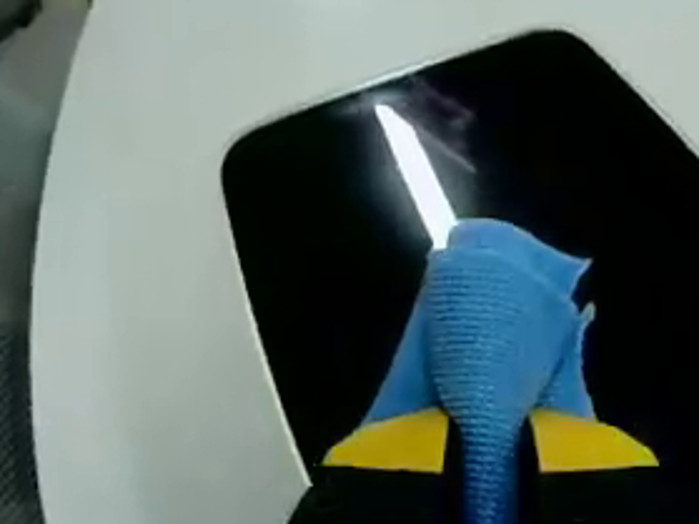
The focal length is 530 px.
Distance of the spot at pixel (194,362) from camera < 35 cm?
yes
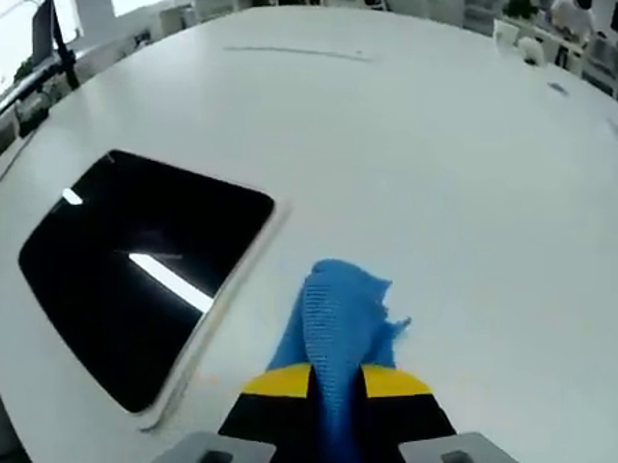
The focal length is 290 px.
Distance of the spot at pixel (309,55) from camera < 20 cm?
no
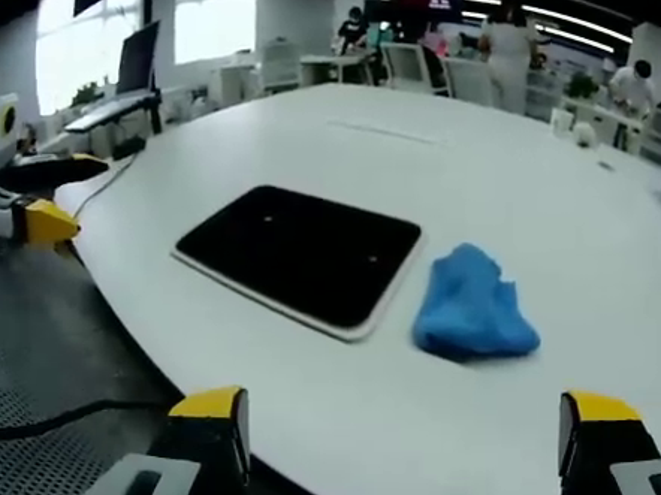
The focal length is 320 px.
Distance of the spot at pixel (168,41) from camera < 200 cm?
no
